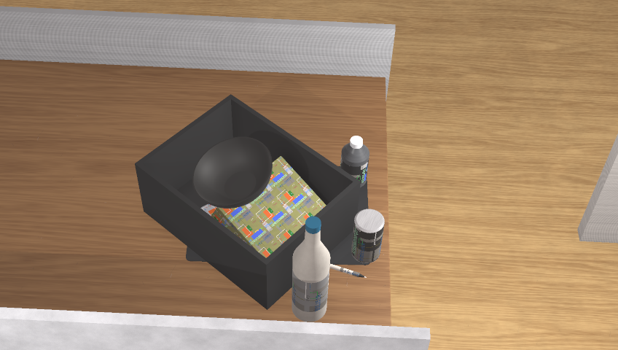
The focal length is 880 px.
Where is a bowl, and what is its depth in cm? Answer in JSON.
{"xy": [232, 172], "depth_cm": 198.9}
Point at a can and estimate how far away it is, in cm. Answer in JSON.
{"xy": [367, 235], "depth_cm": 191.2}
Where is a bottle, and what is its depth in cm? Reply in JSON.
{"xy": [356, 159], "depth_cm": 206.2}
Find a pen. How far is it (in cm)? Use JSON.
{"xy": [346, 270], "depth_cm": 196.8}
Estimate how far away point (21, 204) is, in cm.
208.0
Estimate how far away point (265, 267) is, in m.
1.79
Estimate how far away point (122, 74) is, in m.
2.38
